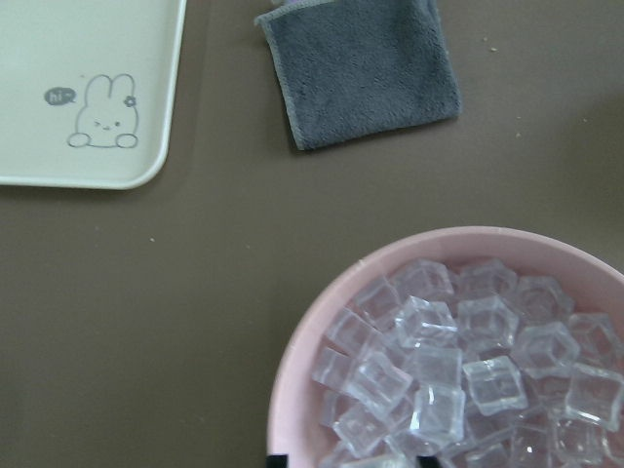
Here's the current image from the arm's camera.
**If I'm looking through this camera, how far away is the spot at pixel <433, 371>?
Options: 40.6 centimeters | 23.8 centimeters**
23.8 centimeters

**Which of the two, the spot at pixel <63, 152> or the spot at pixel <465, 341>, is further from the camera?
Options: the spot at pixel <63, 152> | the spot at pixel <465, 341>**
the spot at pixel <63, 152>

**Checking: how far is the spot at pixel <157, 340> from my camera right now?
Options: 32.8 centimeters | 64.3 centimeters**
32.8 centimeters

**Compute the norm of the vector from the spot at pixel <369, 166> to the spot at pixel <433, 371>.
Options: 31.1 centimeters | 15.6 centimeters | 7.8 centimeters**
15.6 centimeters

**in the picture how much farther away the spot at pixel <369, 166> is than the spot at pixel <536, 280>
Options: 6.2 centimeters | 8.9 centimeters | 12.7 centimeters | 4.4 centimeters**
8.9 centimeters

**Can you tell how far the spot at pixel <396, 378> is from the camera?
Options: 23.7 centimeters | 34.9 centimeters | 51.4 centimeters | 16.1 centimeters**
23.7 centimeters

